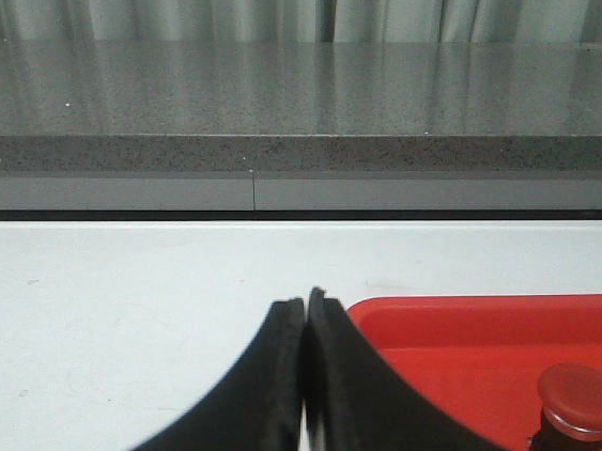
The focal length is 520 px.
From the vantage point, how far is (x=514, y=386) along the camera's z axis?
34.9 cm

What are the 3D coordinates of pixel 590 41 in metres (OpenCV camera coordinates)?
(0.606, -0.386, 1.093)

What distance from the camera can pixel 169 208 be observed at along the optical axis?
573 mm

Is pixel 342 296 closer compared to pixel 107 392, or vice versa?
pixel 107 392

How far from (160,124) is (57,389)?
29.3 centimetres

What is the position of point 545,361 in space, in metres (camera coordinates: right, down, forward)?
(0.170, 0.094, 0.368)

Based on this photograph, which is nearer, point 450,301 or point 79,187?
point 450,301

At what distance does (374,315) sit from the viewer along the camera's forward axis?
0.374 m

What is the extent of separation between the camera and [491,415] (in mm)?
328

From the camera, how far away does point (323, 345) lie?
9.7 centimetres

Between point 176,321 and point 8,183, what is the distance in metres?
0.281

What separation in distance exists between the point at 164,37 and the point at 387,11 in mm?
459

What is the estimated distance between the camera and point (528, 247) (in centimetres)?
51.4

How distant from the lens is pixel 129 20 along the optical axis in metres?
1.085

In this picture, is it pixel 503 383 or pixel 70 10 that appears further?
pixel 70 10

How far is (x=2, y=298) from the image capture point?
441mm

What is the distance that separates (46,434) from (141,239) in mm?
236

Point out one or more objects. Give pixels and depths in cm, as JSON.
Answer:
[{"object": "red button", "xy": [584, 408], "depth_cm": 23.3}]
